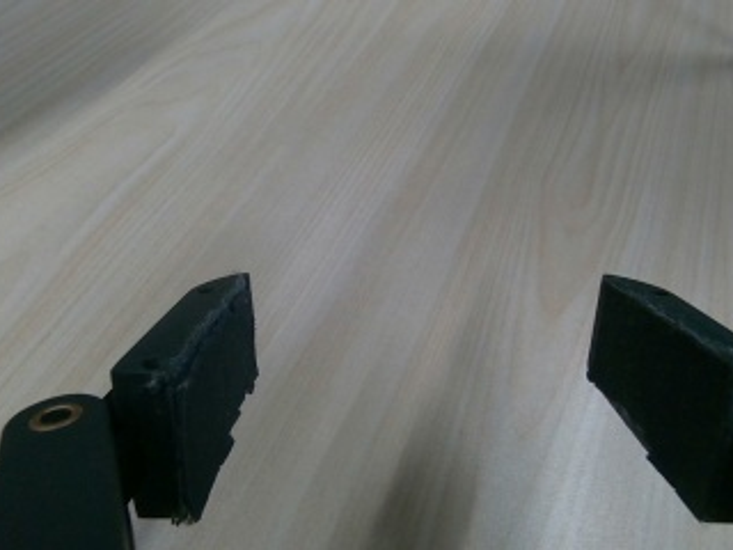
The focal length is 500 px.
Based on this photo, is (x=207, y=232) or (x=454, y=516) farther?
(x=207, y=232)

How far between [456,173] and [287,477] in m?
0.128

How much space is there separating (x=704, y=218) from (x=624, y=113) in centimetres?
6.4

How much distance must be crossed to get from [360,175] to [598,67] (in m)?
0.142

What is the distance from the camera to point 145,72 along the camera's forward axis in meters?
0.225

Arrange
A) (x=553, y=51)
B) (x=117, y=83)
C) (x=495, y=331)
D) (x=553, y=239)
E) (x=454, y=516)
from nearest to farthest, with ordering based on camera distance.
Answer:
(x=454, y=516) < (x=495, y=331) < (x=553, y=239) < (x=117, y=83) < (x=553, y=51)

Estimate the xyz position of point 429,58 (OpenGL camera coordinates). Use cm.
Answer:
(3.1, 10.5, -23.9)

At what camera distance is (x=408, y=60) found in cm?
23.8

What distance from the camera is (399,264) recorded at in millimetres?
173

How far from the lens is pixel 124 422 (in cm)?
6.7

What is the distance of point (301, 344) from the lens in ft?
0.509

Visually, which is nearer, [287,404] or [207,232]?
[287,404]

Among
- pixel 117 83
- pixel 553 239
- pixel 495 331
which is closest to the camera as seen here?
pixel 495 331

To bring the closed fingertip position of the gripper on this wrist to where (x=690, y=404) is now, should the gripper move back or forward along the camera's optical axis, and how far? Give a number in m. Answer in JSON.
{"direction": "back", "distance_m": 0.039}

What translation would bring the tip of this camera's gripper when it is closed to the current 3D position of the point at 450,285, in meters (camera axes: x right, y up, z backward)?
(0.016, 0.004, -0.056)

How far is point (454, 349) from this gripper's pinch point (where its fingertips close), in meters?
0.048

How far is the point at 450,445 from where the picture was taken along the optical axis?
0.458 feet

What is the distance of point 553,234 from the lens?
0.183 meters

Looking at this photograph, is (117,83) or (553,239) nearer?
(553,239)

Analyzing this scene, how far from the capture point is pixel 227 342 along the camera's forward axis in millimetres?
86

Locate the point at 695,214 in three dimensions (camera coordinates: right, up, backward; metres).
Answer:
(0.130, 0.024, -0.192)

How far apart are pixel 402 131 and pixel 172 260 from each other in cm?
10.6

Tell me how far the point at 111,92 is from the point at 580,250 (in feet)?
0.669

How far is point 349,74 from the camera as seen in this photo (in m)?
0.230

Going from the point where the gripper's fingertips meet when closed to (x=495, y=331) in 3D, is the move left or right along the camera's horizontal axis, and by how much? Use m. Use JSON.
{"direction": "right", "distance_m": 0.029}

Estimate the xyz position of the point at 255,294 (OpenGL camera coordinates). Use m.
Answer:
(-0.036, -0.006, -0.164)

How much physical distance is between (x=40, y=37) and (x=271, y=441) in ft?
0.732
